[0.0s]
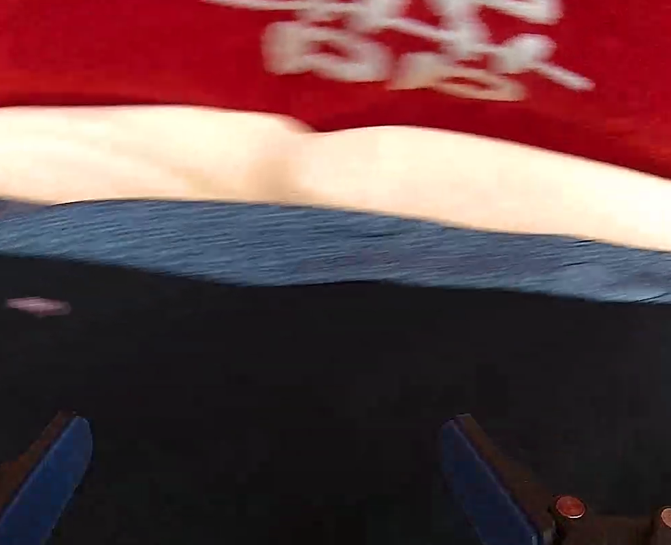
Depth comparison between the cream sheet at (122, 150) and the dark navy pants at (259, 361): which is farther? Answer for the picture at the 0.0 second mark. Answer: the cream sheet
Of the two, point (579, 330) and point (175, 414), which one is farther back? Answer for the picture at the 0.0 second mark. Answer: point (579, 330)
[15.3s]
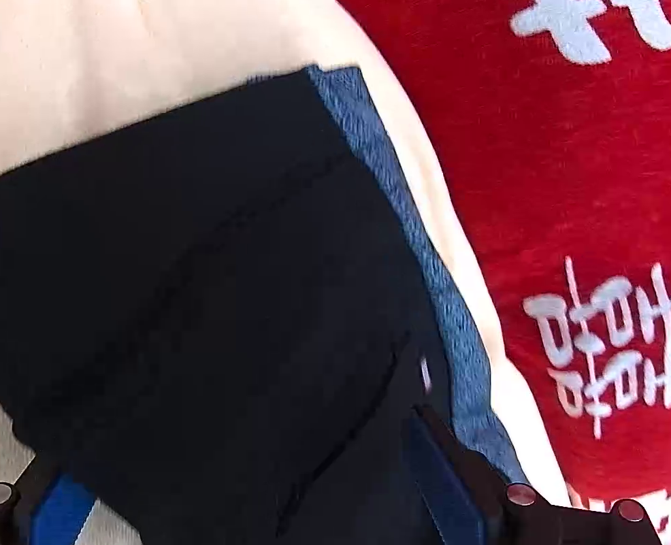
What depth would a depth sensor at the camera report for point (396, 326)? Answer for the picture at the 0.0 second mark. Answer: 17.4 centimetres
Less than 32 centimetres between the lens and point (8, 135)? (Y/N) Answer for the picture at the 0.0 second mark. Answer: Y
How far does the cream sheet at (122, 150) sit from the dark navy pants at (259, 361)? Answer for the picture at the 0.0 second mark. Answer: 13.4 centimetres
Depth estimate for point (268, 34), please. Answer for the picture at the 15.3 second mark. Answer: 20.1 centimetres
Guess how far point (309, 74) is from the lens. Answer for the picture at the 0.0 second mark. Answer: 18.8 centimetres
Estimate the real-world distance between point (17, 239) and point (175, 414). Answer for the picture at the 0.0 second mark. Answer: 12.3 centimetres
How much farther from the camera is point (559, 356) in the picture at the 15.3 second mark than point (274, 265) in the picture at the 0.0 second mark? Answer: 14.1 centimetres
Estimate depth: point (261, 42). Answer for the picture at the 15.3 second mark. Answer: 19.7 centimetres
